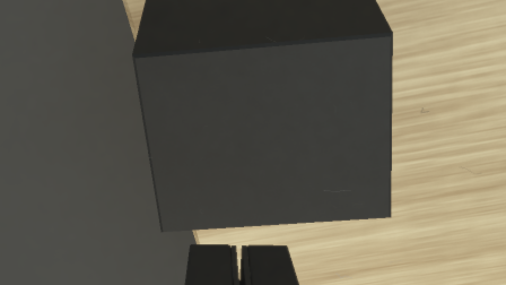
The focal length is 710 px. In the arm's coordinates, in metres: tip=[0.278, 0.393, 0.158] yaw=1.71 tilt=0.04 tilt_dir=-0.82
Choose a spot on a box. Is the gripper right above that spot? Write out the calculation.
Box: at (265, 92)
Where the gripper would land: (231, 98)
Gap right in the picture ≈ 0.009 m
Gap up in the picture ≈ 0.003 m
Picture right, in the arm's axes = (cos(yaw), sin(yaw)) = (cos(1.71), sin(1.71)) = (-0.139, 0.990)
Picture up, in the arm's axes = (-sin(yaw), cos(yaw)) = (-0.990, -0.139)
Move = gap right × picture right + gap up × picture up = 0.009 × (-0.139, 0.990) + 0.003 × (-0.990, -0.139) = (-0.004, 0.008) m
New position = tip + move = (0.278, 0.393) + (-0.004, 0.008) = (0.274, 0.401) m
Length of the move = √((-0.004)² + 0.008²) = 0.009 m
Lined up (within 0.02 m)? 0.009 < 0.02, so yes
